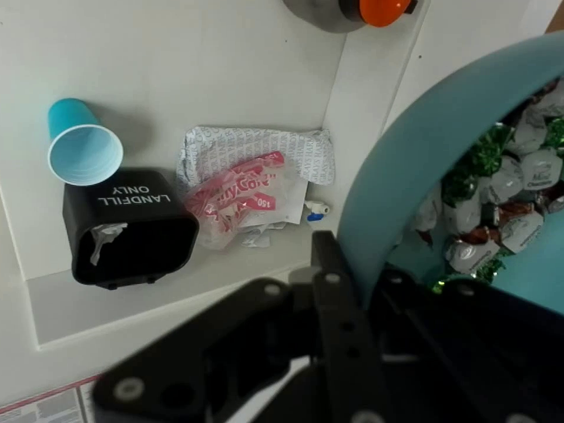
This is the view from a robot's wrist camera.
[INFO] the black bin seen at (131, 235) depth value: 0.75 m
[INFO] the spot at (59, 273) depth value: 0.81 m
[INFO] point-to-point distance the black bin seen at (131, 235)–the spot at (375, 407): 0.74 m
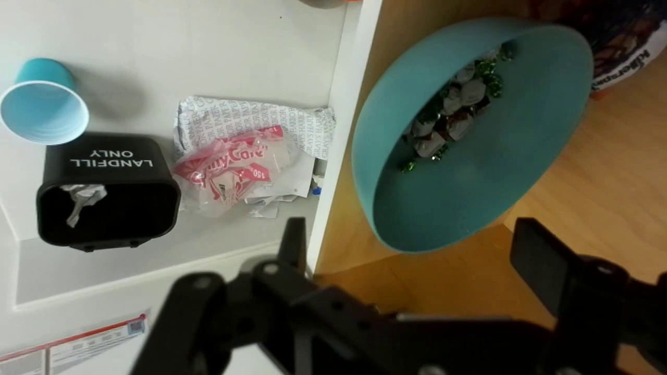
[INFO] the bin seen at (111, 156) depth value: 0.62 m
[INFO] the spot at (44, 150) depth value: 0.65 m
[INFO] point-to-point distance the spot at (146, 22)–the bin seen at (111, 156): 0.22 m
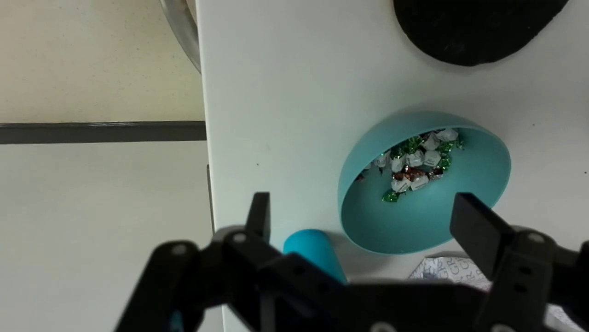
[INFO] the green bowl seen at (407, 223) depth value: 0.43 m
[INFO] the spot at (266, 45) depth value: 0.28 m
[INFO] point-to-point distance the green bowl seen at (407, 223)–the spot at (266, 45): 0.28 m
